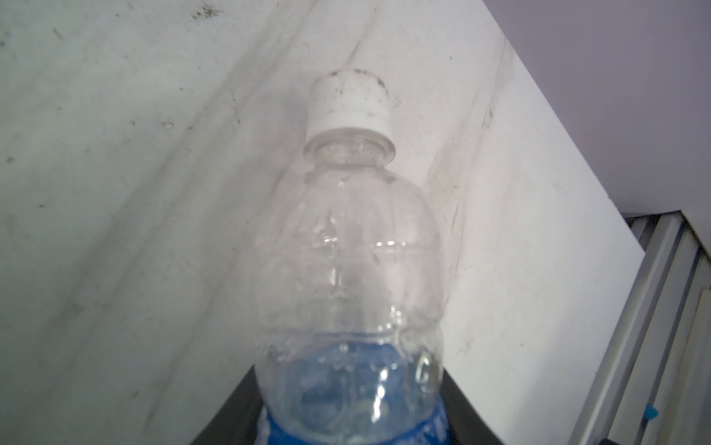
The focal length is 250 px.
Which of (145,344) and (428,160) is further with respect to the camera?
(428,160)

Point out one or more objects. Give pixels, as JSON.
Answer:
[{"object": "blue-labelled bottle", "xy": [348, 288]}]

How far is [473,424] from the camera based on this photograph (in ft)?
0.201

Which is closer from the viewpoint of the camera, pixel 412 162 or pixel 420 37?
pixel 412 162

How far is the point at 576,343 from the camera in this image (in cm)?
16.6

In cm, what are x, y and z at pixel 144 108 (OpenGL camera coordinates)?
(-8.7, 4.4, -10.6)

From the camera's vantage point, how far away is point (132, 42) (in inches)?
4.29

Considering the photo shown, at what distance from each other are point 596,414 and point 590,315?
0.194 ft

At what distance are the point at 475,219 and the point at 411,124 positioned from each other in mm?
67

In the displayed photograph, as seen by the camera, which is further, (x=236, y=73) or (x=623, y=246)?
(x=623, y=246)

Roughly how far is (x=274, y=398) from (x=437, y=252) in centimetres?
10.4

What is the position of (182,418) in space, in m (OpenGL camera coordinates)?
(-0.062, -0.069, -0.093)

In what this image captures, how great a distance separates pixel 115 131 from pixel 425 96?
0.521 ft

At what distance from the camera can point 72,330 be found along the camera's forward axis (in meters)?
0.087

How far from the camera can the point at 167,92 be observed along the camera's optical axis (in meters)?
0.110

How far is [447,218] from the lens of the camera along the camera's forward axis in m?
0.147

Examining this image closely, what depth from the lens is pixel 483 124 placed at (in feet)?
0.562

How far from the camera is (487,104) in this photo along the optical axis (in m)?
0.176
